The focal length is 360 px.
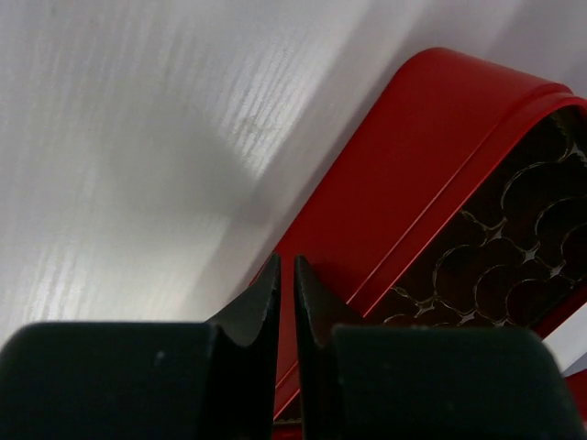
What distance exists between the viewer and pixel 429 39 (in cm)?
14.0

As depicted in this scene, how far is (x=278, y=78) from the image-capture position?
125 mm

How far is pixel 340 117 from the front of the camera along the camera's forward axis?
5.68 inches

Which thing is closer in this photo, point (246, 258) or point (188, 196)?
point (188, 196)

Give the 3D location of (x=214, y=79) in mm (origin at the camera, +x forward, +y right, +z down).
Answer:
(117, -26, -47)

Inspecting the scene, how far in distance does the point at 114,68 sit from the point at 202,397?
4.13 inches

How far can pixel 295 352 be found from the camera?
134 millimetres

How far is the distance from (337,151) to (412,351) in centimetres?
12.7

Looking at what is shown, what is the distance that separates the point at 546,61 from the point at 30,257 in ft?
0.78

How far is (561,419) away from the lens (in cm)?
3.0

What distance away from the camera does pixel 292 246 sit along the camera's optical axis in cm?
15.7

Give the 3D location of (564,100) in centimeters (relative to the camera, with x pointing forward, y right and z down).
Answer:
(10.2, 7.7, -3.5)

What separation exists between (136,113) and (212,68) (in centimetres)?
2.8

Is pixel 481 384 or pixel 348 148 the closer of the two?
pixel 481 384

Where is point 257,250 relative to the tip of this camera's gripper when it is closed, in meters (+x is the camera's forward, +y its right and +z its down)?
(0.018, -0.014, -0.005)

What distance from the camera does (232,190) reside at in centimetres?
14.4

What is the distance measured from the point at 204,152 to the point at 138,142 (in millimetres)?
22

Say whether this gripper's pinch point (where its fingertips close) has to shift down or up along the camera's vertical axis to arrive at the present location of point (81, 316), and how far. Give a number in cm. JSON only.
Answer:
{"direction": "down", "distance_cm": 2.2}

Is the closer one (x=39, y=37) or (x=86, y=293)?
(x=39, y=37)

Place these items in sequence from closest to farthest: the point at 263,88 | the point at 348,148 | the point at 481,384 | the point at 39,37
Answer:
the point at 481,384
the point at 39,37
the point at 263,88
the point at 348,148

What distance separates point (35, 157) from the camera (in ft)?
0.36

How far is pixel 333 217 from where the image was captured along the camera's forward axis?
14.1 centimetres

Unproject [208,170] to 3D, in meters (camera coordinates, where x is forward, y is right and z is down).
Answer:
(0.135, -0.032, -0.019)

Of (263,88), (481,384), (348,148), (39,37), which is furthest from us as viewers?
(348,148)

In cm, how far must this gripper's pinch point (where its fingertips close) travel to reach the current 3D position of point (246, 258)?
2.6

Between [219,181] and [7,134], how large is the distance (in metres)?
0.07

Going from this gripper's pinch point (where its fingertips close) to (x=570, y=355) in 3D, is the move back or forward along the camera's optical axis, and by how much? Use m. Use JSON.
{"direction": "forward", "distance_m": 0.372}
